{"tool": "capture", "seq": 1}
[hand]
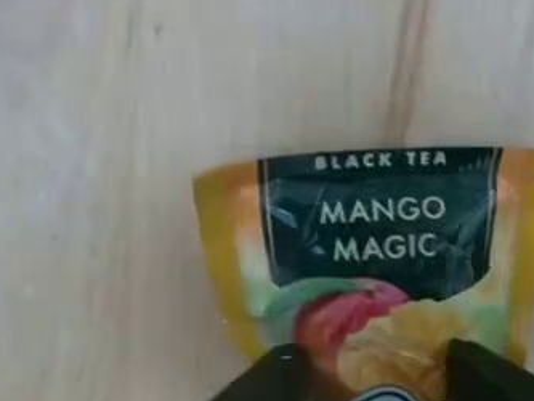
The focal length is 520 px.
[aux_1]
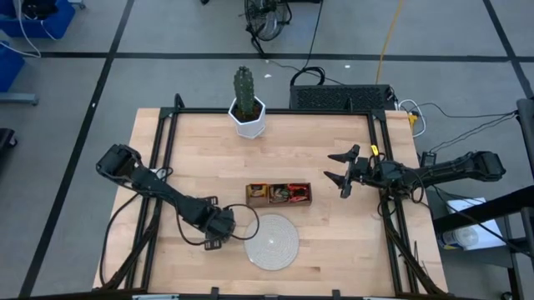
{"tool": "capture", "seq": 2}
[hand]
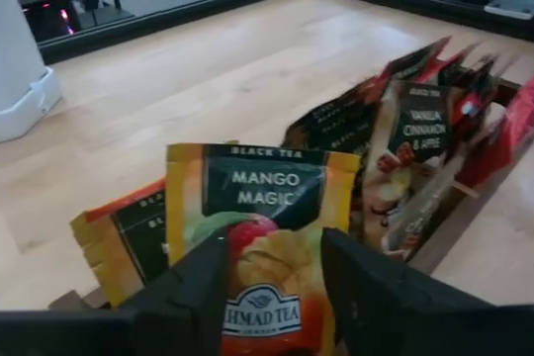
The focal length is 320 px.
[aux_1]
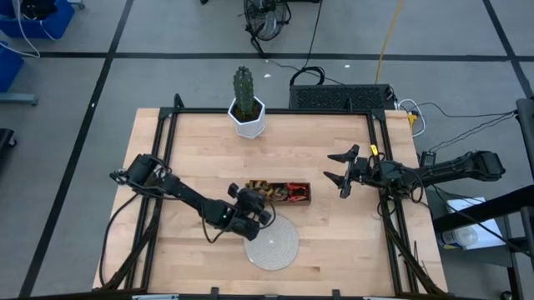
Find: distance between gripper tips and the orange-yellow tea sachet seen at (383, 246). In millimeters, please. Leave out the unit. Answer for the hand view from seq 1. 40
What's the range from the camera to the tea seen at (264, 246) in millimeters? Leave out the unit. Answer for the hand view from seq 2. 96
